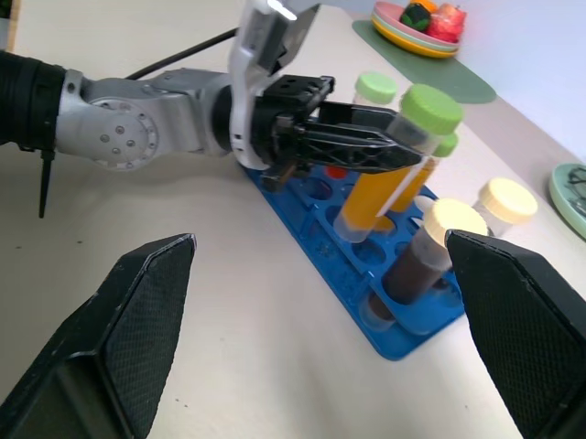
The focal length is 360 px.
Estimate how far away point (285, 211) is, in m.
0.322
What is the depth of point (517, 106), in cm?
67.1
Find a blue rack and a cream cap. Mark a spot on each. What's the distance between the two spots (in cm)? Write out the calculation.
Blue rack: pixel (309, 201), depth ≈ 29.2 cm
Cream cap: pixel (449, 214), depth ≈ 20.6 cm
Gap across the image ≈ 7.5 cm
Depth gap = 29.2 - 20.6 = 8.6 cm
Distance = √(gap across the image² + depth gap²) = √(7.5² + 8.6²) = 11.4 cm
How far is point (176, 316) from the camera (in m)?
0.085
